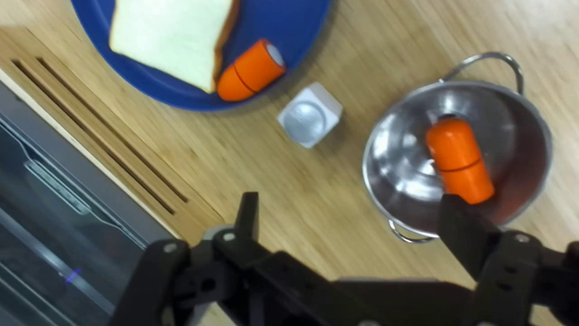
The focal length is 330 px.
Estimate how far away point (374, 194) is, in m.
0.26
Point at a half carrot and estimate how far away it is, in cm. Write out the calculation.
Pixel: (459, 158)
Edges: (442, 118), (475, 203)
Size in pixels = √((475 − 442)² + (203 − 118)²) = 91 px
Real size ≈ 7.1 cm
Depth = focal length × real size / size in pixels = 330 × 7.1 / 91 = 25.7 cm
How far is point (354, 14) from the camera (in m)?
0.26
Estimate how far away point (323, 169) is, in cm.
32.2
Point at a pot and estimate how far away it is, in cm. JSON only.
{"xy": [520, 150], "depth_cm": 24.9}
